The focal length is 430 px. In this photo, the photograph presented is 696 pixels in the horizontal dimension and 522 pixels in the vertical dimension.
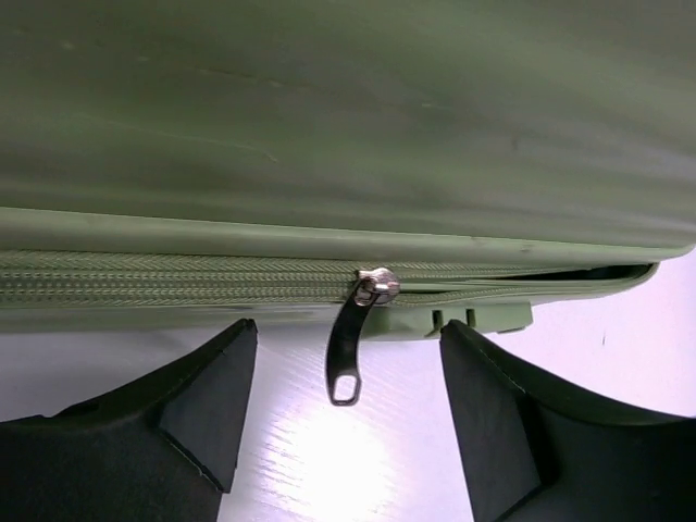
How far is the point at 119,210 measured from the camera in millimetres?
86

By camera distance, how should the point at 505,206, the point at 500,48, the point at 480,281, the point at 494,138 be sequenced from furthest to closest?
the point at 480,281 > the point at 505,206 > the point at 494,138 > the point at 500,48

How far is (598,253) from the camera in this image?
0.16 meters

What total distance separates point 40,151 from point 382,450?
221mm

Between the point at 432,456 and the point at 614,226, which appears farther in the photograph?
the point at 432,456

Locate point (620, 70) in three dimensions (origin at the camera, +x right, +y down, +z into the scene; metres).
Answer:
(0.043, -0.032, 0.069)

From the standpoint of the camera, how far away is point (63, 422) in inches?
2.43

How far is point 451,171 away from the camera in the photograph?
91 mm

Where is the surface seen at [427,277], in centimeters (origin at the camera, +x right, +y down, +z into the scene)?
(2.3, 0.4, 13.7)

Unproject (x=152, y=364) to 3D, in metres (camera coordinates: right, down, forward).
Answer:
(-0.095, 0.046, 0.198)

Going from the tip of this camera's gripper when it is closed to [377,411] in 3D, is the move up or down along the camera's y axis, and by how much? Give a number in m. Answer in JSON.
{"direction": "down", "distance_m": 0.062}

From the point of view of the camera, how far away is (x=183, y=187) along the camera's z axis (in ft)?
0.27

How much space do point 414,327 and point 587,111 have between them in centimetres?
10.5

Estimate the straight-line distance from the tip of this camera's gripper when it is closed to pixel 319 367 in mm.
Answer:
97

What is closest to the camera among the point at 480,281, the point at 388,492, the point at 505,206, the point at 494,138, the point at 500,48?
the point at 500,48

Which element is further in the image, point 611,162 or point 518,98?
point 611,162

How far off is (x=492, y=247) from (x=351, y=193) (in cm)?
5.8

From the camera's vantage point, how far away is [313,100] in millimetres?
65

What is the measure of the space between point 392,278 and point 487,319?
71mm

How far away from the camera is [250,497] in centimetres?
20.2

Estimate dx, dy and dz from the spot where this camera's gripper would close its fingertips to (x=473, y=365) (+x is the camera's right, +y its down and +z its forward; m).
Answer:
(0.033, 0.004, -0.040)

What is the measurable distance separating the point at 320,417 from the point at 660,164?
189mm

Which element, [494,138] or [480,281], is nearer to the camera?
[494,138]

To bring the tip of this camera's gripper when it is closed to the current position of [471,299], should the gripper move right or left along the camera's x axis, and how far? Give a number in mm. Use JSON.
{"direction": "right", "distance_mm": 46}

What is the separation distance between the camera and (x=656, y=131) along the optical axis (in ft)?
0.29

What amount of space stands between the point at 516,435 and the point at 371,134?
6.3 centimetres

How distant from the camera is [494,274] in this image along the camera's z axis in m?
0.15
